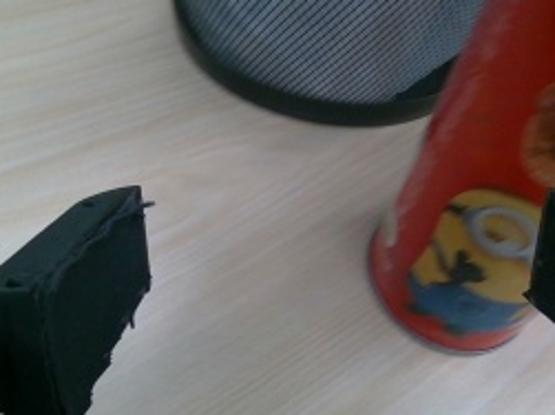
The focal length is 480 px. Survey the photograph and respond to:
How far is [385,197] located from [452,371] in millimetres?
81

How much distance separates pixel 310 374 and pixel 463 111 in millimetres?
104

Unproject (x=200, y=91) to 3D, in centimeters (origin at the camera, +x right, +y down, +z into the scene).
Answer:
(-4.0, -6.1, 25.1)

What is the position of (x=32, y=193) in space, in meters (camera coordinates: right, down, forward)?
(-0.103, -0.006, 0.206)

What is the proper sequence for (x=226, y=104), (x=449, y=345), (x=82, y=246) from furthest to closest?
1. (x=226, y=104)
2. (x=449, y=345)
3. (x=82, y=246)

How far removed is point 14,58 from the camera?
0.25 m

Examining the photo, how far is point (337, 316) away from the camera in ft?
0.60

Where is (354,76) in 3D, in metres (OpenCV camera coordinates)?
(0.036, -0.062, 0.221)

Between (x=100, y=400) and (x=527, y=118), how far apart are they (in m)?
0.15

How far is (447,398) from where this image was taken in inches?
6.67

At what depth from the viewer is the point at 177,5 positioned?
254 millimetres

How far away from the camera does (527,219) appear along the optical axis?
120 millimetres

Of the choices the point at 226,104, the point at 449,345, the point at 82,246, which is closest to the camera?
the point at 82,246

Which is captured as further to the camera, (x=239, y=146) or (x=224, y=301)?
(x=239, y=146)

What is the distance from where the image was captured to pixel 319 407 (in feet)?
0.54

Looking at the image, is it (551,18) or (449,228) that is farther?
(449,228)

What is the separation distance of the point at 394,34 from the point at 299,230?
0.312ft

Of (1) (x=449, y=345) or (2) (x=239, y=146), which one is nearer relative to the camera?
(1) (x=449, y=345)

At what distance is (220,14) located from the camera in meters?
0.22

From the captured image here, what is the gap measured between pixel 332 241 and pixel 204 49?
124 millimetres

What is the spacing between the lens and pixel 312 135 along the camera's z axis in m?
0.24

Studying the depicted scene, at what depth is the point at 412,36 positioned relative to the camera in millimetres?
207

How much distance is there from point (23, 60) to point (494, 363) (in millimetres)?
264
